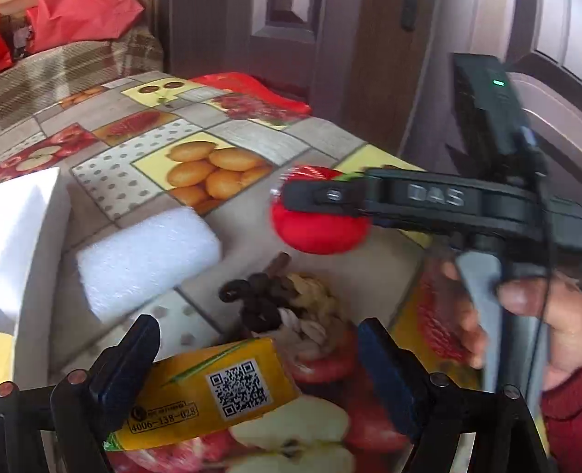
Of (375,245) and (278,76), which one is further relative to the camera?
(278,76)

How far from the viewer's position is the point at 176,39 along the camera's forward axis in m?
0.57

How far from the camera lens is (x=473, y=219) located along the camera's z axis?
0.09m

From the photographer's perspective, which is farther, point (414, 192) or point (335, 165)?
point (335, 165)

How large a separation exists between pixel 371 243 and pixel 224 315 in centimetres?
12.3

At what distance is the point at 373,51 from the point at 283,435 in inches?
18.62

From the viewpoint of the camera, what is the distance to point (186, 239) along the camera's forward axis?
0.17 metres

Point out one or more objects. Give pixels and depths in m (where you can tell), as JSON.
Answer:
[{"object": "door", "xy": [290, 17], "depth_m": 0.532}, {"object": "braided rope knot", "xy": [291, 311]}, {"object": "white foam block", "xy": [147, 260], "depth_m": 0.152}, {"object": "yellow soft pack", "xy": [207, 394], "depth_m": 0.089}, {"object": "fruit-print tablecloth", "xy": [179, 140], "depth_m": 0.289}]

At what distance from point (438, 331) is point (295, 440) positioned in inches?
4.57

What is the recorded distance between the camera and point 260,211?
0.731 ft

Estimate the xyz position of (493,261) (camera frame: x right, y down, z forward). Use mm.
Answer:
(109, 11, 123)

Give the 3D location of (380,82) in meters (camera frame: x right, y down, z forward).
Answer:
(0.147, -0.241, 0.384)

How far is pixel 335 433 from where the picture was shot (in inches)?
4.54

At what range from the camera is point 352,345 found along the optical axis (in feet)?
0.50

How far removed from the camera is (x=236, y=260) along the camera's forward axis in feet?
0.61

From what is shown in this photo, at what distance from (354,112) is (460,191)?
1.319ft

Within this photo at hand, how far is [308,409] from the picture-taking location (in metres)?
0.12

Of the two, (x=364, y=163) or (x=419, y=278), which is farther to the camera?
(x=364, y=163)
